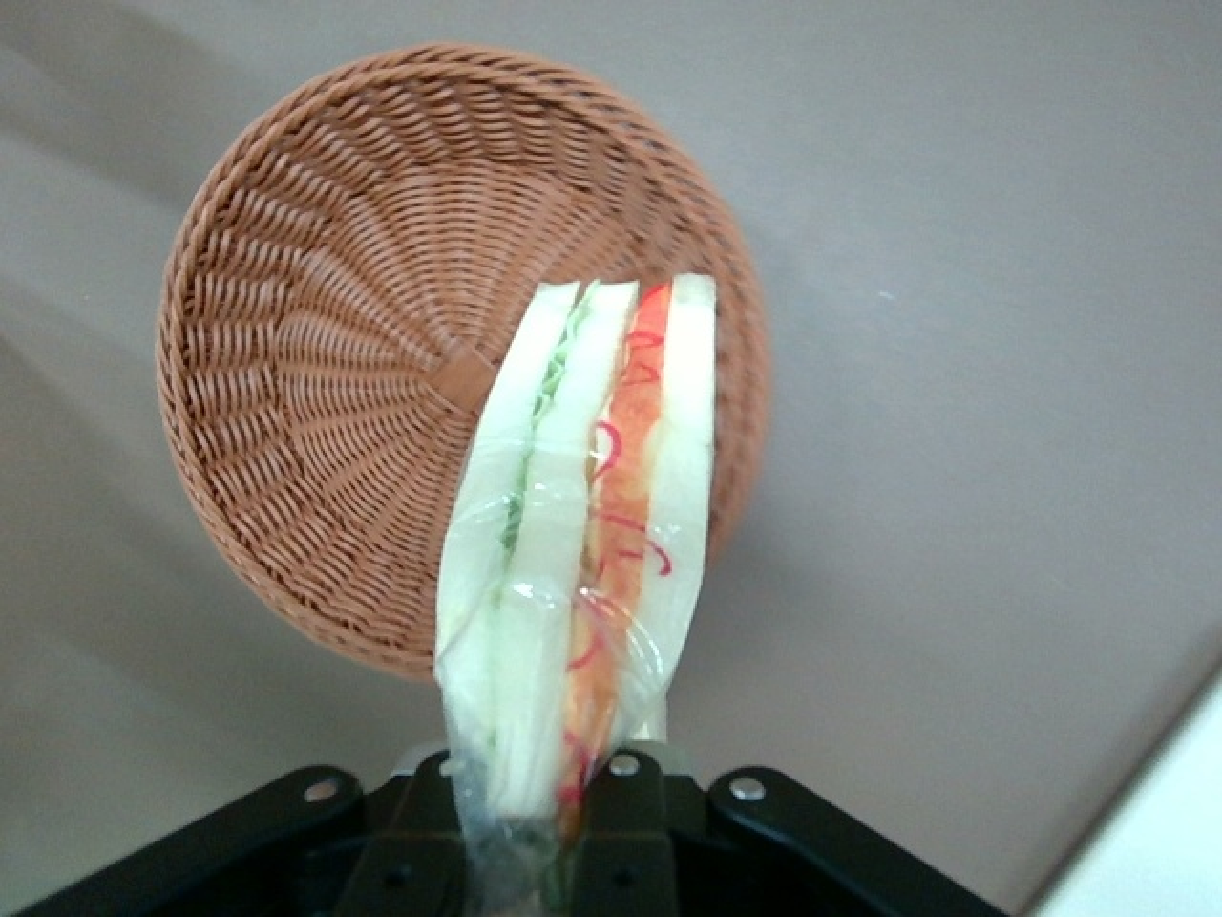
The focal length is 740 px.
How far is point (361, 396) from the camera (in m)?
0.39
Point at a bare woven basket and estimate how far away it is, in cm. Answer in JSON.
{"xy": [367, 247], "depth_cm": 37.5}
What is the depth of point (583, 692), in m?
0.12
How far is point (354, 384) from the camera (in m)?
0.39
